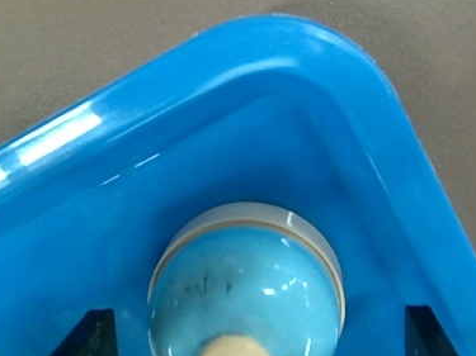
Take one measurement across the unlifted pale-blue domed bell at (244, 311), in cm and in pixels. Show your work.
True size ≈ 5.9 cm
Edge pixels: (149, 311), (345, 311)
Size in the image = 345 − 149 = 196 px
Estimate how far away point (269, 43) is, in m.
0.124
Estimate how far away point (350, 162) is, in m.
0.150
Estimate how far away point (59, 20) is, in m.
0.157
